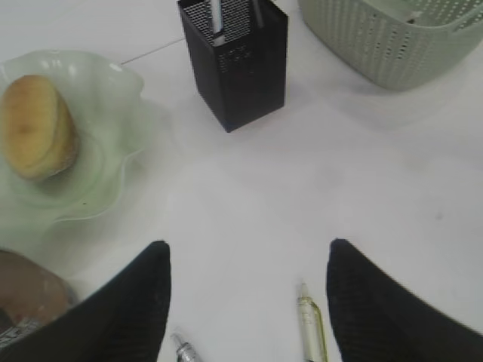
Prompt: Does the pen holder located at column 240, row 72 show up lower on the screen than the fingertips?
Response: No.

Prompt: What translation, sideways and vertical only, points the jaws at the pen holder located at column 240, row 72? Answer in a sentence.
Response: Lining up the fingers on the pen holder located at column 240, row 72 means moving them 6 mm left and 35 mm up.

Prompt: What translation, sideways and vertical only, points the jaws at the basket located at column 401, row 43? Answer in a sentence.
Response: Lining up the fingers on the basket located at column 401, row 43 means moving them 139 mm right and 57 mm up.

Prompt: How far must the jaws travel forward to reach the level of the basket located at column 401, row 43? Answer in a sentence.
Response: Projected onto the approach axis, the distance from the fingertips to the basket located at column 401, row 43 comes to 253 mm.

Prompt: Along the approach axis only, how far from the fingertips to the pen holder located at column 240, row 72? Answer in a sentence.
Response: The approach-axis offset between the TCP and the pen holder located at column 240, row 72 is 233 mm.

